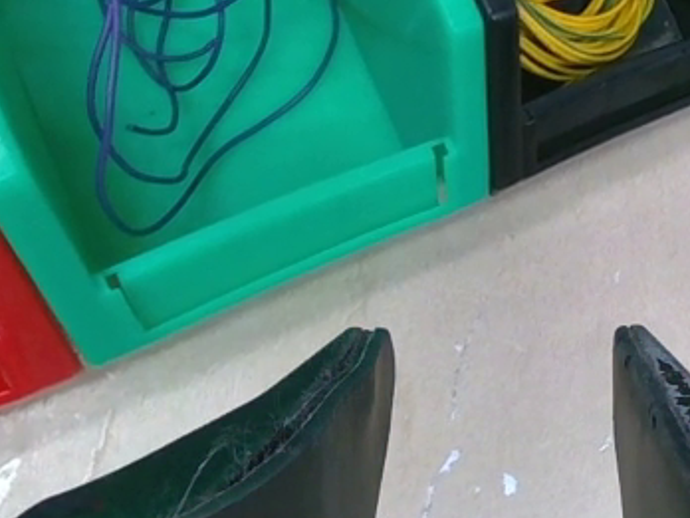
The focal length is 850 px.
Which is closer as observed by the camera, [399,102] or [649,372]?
[649,372]

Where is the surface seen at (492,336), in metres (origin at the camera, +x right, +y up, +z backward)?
(0.050, -0.026, -0.288)

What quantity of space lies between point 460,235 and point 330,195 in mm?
68

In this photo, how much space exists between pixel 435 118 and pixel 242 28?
7.6cm

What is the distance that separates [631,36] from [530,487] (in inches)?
6.29

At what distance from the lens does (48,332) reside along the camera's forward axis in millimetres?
229

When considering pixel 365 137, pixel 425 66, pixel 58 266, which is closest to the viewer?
pixel 58 266

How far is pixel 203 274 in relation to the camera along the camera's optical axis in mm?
237

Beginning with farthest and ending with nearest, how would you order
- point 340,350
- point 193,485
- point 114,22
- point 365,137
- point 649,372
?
point 365,137 → point 114,22 → point 340,350 → point 649,372 → point 193,485

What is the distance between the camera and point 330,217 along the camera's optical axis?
0.795 feet

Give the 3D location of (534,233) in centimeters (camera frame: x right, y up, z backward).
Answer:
(6.6, 0.9, -29.4)

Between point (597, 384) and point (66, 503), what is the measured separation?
9.35 inches

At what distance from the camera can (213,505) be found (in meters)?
0.079

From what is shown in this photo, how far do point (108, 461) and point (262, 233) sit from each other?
8.6cm

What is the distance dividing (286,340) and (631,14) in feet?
0.534

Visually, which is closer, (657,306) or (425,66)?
(425,66)

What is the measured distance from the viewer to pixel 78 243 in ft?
0.730

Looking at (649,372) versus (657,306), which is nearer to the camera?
(649,372)

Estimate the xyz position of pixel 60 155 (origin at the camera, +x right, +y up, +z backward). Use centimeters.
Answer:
(-7.9, 3.0, -26.8)

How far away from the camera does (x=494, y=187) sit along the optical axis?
261mm

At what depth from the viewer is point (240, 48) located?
0.933 ft

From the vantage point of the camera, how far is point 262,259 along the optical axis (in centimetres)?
24.2

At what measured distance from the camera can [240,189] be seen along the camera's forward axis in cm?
28.0
